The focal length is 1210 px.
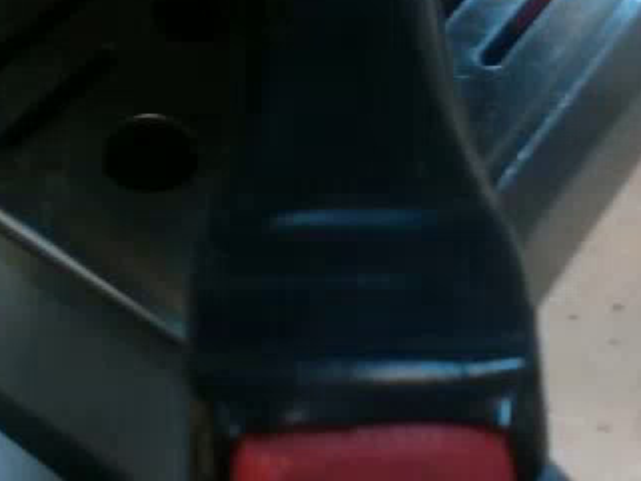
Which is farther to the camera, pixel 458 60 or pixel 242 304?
pixel 458 60

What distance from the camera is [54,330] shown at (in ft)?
0.705

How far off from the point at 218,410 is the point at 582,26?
199mm

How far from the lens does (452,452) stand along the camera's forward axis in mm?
84

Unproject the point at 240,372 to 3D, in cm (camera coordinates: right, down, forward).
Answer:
(-0.6, 1.0, 8.7)

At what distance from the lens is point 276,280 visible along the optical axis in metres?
0.092

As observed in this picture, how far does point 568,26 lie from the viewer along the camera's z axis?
265mm

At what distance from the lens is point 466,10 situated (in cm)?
26.7

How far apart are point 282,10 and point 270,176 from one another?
0.024m

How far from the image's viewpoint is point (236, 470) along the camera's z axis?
8.5 cm

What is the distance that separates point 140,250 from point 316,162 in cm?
12.5

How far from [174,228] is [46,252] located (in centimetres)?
2.4

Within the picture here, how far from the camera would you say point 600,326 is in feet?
0.949

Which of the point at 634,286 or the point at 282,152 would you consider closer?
the point at 282,152

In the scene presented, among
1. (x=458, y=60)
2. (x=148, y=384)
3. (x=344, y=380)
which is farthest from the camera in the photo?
(x=458, y=60)

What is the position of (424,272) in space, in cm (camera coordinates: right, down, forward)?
(0.8, 0.2, 9.2)

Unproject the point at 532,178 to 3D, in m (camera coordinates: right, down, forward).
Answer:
(0.043, -0.013, 0.246)

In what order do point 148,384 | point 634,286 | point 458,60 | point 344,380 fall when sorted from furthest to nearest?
point 634,286, point 458,60, point 148,384, point 344,380

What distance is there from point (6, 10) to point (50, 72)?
0.74 inches

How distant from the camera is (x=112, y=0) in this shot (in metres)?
0.258

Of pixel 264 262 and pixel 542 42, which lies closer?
pixel 264 262

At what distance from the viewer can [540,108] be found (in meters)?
0.252
